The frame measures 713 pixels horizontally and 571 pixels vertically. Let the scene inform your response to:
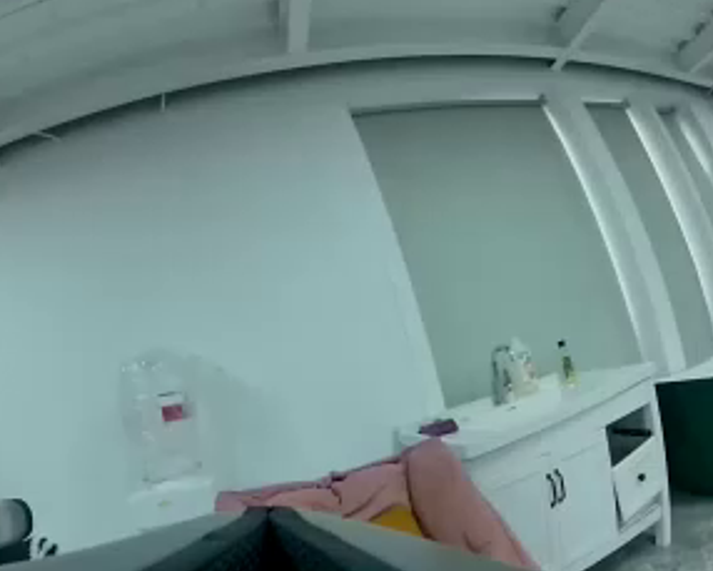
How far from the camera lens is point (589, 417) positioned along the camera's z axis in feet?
4.246

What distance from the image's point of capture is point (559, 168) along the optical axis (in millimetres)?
2508

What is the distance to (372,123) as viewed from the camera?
222.8 cm

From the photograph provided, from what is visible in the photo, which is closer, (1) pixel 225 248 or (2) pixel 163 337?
(2) pixel 163 337

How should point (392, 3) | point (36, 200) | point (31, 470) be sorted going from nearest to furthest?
point (31, 470) < point (36, 200) < point (392, 3)

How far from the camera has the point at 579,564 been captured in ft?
3.771

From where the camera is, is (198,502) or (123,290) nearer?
(198,502)

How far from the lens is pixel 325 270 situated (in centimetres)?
172.9

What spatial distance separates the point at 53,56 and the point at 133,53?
1.341 ft

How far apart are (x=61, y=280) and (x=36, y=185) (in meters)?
0.603

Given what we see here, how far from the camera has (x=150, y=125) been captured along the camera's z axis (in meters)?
1.749

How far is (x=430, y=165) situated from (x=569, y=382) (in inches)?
54.42

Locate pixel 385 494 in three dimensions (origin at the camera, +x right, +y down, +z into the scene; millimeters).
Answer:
(90, 527, 886)

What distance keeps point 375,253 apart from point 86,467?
1.647 m

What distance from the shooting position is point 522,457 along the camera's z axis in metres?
1.185

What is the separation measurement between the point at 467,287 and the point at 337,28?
5.253ft

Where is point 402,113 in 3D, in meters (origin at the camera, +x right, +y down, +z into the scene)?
(0.310, -1.067, 2.311)

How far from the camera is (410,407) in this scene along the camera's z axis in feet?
5.382

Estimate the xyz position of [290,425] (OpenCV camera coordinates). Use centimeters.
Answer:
(-26.4, 58.7, 149.5)

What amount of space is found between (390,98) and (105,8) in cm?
161.0

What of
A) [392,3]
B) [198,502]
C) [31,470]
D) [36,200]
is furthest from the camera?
[392,3]

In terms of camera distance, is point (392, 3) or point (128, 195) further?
point (392, 3)

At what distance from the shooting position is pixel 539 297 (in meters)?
2.131
